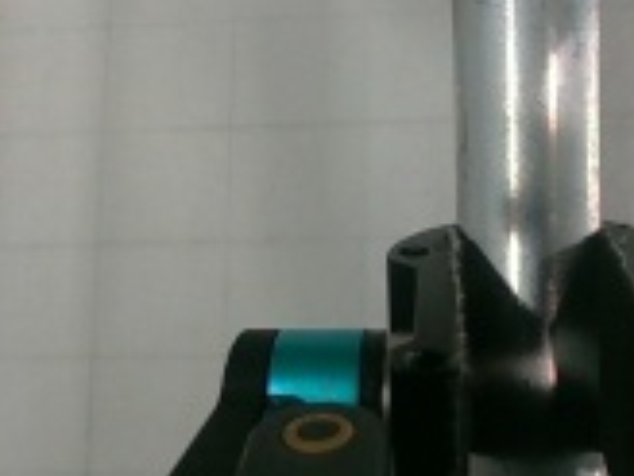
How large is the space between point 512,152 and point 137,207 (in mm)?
77

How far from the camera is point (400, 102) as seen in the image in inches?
5.74

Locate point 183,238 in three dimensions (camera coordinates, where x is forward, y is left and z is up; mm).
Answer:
(151, 22, 0)

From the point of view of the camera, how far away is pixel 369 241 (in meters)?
0.14

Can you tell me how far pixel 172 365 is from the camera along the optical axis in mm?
147

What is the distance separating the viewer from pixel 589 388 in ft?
0.29

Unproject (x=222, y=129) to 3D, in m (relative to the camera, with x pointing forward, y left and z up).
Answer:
(0.153, 0.016, 0.019)

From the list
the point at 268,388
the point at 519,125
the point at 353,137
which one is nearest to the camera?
the point at 268,388

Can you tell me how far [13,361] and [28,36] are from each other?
0.06m

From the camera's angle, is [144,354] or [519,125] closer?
[519,125]

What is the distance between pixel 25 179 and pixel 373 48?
0.07 metres

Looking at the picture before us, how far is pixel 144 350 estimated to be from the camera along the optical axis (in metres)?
0.15

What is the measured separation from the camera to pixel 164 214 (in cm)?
15.2

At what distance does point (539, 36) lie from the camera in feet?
0.32

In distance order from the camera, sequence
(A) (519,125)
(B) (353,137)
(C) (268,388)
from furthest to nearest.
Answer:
1. (B) (353,137)
2. (A) (519,125)
3. (C) (268,388)

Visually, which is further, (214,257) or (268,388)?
(214,257)

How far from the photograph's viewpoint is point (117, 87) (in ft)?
0.52

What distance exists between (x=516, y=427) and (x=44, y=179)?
0.335ft

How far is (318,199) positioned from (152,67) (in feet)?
0.13

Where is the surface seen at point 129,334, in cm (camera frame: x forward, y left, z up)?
(15.0, 3.1, -1.7)

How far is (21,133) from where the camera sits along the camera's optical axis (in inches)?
6.35

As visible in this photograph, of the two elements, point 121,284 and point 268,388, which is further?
point 121,284

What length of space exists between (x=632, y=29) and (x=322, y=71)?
0.05 metres
